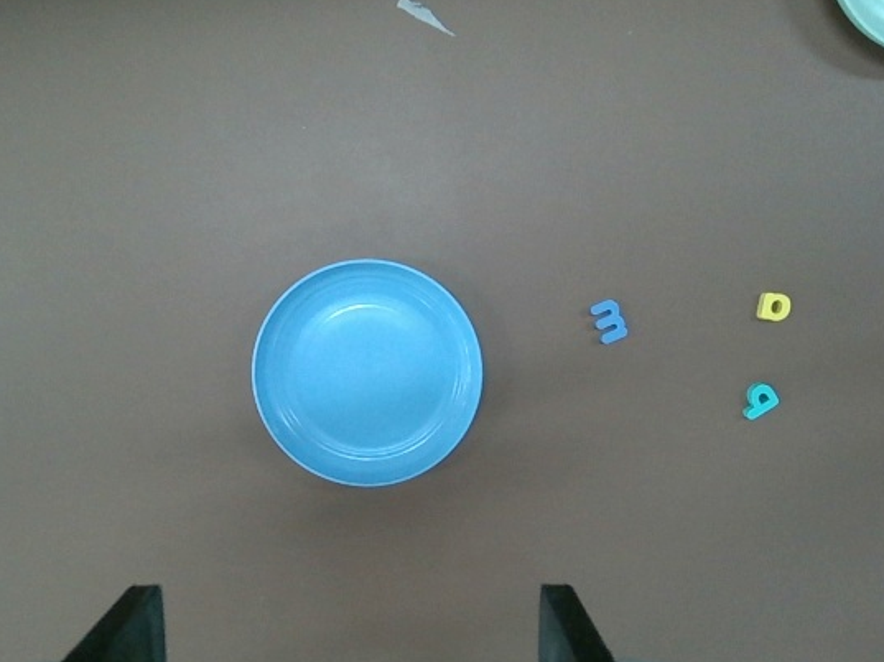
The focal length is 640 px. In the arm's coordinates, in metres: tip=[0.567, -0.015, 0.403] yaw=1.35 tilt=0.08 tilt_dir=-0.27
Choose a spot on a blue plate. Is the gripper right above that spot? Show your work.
Blue plate: at (367, 368)
Spot straight below the gripper: (384, 353)
Gap right in the picture: about -0.014 m
Gap up in the picture: about -0.012 m
Picture right, in the arm's axes = (cos(yaw), sin(yaw)) = (cos(1.35), sin(1.35)) = (0.219, 0.976)
Picture up, in the arm's axes = (-sin(yaw), cos(yaw)) = (-0.976, 0.219)
Move = gap right * picture right + gap up * picture up = -0.014 * (0.219, 0.976) + (-0.012) * (-0.976, 0.219) = (0.009, -0.016) m
Target = tip + move = (0.567, -0.015) + (0.009, -0.016) = (0.576, -0.031) m
Distance to move = sqrt(0.009^2 + (-0.016)^2) = 0.018 m
Lined up (within 0.02 m)? 0.018 < 0.02, so yes
